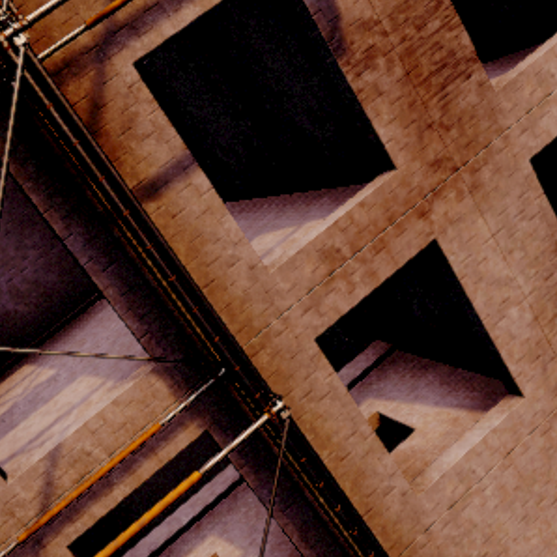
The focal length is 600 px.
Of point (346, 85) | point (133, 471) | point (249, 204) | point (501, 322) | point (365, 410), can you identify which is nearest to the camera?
point (133, 471)

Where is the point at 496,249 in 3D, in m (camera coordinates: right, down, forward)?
(2.93, -0.37, 9.04)

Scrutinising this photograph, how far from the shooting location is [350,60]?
7.82 meters

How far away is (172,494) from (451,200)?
550 cm

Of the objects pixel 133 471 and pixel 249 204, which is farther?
pixel 249 204

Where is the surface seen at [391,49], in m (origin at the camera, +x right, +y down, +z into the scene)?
(1.33, -2.84, 8.06)

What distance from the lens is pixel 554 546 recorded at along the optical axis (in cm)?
1004

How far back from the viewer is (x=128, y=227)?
6.10 m

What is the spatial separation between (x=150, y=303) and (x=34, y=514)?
283 cm

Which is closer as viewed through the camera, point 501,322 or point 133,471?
point 133,471

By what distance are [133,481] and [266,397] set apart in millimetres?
2264

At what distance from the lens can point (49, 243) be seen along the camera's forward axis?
13774 mm

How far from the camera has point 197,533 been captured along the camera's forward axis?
1121 centimetres

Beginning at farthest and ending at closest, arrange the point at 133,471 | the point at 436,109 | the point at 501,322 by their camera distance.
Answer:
the point at 501,322 > the point at 436,109 > the point at 133,471

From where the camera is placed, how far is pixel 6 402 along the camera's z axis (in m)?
11.0

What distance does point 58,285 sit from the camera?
13.9 metres

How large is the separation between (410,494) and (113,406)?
453 cm

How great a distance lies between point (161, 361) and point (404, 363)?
700 centimetres

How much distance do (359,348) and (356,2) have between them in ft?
28.7

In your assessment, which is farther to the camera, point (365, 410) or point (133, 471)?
point (365, 410)

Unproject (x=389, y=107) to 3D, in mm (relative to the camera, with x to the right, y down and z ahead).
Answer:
(1327, -2143, 8115)

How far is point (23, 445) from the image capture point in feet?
27.3

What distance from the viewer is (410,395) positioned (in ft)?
38.2
